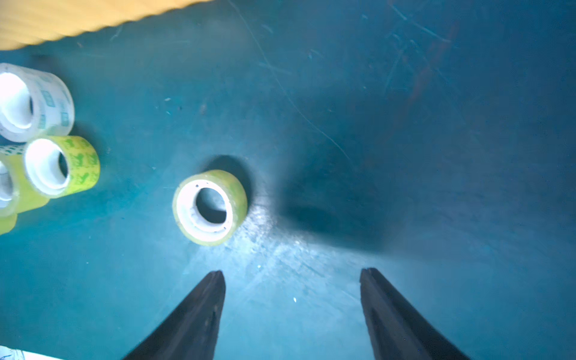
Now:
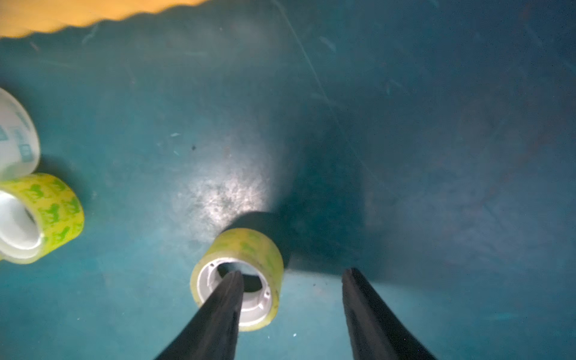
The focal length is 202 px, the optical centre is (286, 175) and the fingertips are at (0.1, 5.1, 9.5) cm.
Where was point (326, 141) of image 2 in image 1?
[271, 96]
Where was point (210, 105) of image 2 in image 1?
[192, 76]
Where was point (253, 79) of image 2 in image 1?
[220, 56]
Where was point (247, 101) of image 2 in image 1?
[217, 72]
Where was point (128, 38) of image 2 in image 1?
[141, 34]
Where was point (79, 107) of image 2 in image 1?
[104, 84]
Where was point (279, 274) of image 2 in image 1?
[243, 204]
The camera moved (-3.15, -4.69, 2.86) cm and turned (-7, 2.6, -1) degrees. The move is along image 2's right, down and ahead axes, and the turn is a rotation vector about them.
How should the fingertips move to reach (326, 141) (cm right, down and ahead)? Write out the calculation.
In image 1: (271, 96)
Lens distortion: small, but non-square pixels can throw off triangulation
Depth by eye ≈ 9.1 cm
Right of the camera = (x - centre x) × depth / focal length = (326 - 286) × 9.1 / 202 = 1.8 cm
Down from the camera = (y - centre y) × depth / focal length = (141 - 175) × 9.1 / 202 = -1.5 cm
From the fingertips = (right, down, depth) - fingertips = (1.8, -1.5, 9.1) - (0.1, 5.1, 9.5) = (1.7, -6.6, -0.4) cm
Between the fingers? no
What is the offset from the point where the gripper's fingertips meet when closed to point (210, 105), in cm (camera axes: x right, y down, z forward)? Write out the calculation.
In image 1: (192, 76)
Lens distortion: small, but non-square pixels can throw off triangulation
Depth by eye ≈ 9.2 cm
Right of the camera ≈ -3.5 cm
Down from the camera ≈ -3.0 cm
From the fingertips = (right, down, depth) - fingertips = (-3.5, -3.0, 9.2) - (0.1, 5.1, 9.5) = (-3.6, -8.1, -0.3) cm
Between the fingers? no
